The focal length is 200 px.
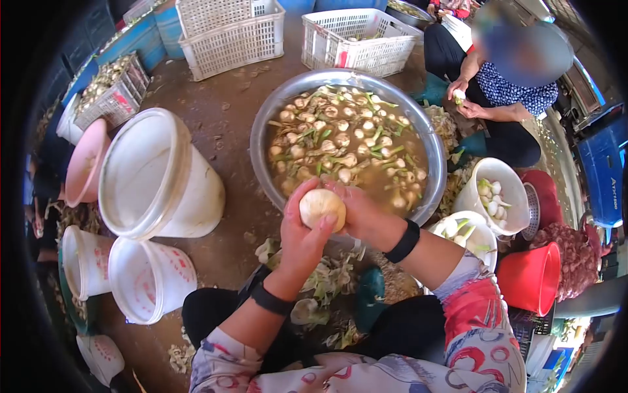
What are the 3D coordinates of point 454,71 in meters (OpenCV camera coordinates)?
(0.571, -0.587, 0.661)

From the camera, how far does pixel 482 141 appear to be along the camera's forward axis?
0.683 metres

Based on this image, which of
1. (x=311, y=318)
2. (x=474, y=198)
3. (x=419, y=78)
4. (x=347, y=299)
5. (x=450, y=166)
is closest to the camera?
(x=474, y=198)

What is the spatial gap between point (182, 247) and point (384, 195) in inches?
29.66

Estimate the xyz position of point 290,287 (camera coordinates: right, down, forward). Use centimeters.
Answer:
(-5.2, 11.6, 24.3)

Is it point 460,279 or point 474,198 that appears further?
point 474,198

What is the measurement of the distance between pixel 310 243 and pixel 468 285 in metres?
0.236

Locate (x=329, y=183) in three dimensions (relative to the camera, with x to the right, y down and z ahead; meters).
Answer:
(-0.003, -0.023, 0.298)

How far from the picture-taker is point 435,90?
2.592ft

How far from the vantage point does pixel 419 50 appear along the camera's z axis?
1.085 metres

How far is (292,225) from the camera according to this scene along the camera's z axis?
25.0cm

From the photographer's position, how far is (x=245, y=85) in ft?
2.621

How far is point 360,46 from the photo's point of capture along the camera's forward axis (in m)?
0.607

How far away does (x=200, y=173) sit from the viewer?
16.87 inches

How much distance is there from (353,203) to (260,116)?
485mm

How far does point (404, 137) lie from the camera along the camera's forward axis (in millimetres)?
709

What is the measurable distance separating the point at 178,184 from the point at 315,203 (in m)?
0.286

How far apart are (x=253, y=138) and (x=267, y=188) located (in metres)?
0.175

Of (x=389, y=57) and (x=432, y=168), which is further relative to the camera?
(x=389, y=57)

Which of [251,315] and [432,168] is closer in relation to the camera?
[251,315]

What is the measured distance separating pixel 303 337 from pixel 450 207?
75.9cm

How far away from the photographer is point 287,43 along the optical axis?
90.9 centimetres

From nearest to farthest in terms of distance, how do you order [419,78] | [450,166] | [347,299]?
1. [347,299]
2. [450,166]
3. [419,78]
